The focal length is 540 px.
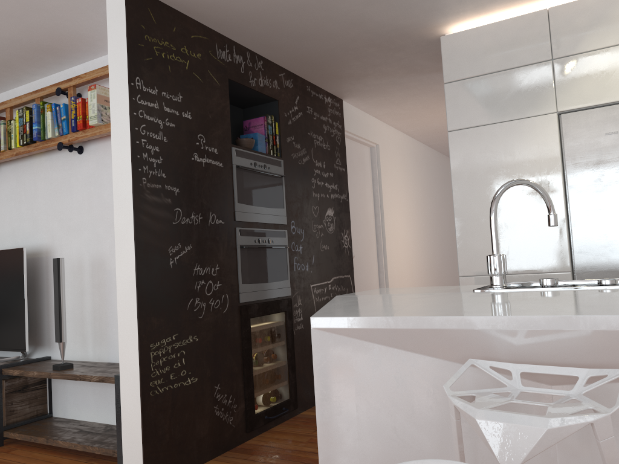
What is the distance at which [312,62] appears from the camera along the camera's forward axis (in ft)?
12.8

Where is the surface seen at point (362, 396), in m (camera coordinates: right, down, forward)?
(0.16, 0.49, 1.58)

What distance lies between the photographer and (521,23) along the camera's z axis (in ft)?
10.4

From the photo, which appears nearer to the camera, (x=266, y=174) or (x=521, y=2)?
(x=521, y=2)

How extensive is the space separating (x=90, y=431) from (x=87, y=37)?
2.42 metres

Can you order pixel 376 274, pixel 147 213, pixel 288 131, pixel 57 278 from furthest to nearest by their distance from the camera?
pixel 376 274, pixel 288 131, pixel 57 278, pixel 147 213

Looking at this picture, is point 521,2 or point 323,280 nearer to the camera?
point 521,2

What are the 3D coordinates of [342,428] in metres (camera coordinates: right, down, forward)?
(0.10, 0.59, 1.60)

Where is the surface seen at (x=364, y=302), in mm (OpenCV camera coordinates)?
(192, 246, 1858)

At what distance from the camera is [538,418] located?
1.06 m

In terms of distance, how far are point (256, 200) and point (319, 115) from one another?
125cm

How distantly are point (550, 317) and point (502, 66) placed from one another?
2.34 meters

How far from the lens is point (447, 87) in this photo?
3394mm

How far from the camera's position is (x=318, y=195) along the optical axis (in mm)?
4278

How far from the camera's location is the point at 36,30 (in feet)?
10.3

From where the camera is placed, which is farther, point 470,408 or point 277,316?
point 277,316

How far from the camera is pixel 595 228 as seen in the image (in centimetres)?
297

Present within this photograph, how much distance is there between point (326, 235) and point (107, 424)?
2.08m

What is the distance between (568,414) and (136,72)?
2443 millimetres

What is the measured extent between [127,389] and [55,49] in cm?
223

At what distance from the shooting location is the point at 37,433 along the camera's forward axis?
334cm

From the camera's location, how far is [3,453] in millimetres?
3274

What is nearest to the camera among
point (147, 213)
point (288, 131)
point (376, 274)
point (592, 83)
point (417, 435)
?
point (417, 435)
